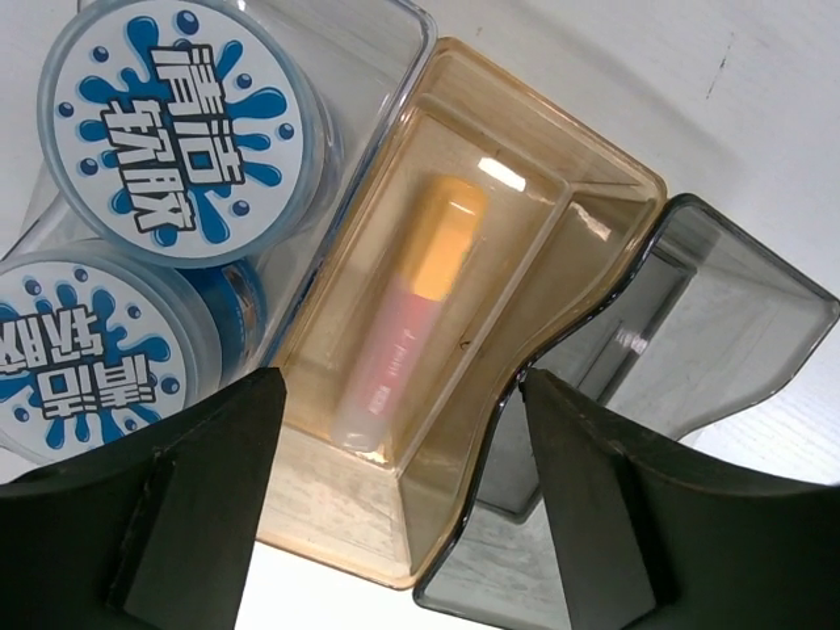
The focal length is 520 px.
**Should the end effector go left or right so it's aligned with the orange cap seen at <450, 209>?**
Right.

**Tool tip moves 20 centimeters along its heading. Still short of the orange cap seen at <450, 209> afterwards? Yes or no?**
No.

